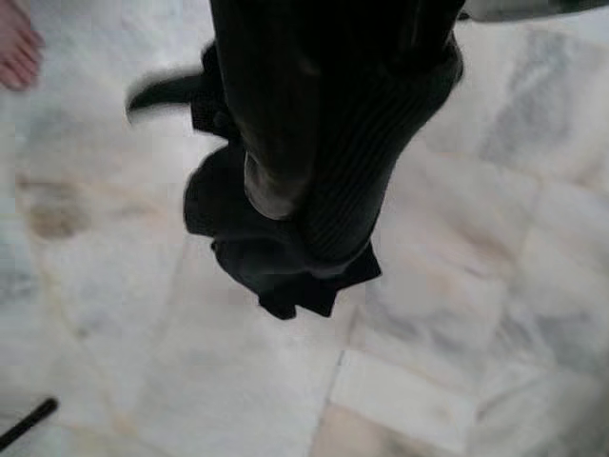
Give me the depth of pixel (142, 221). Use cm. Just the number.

63.5

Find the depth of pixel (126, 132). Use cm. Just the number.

62.2

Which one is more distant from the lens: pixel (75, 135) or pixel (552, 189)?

pixel (552, 189)

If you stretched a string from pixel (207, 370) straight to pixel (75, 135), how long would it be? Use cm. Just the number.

44.7

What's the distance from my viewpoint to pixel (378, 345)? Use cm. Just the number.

70.1

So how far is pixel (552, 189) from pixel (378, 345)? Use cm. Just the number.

43.4

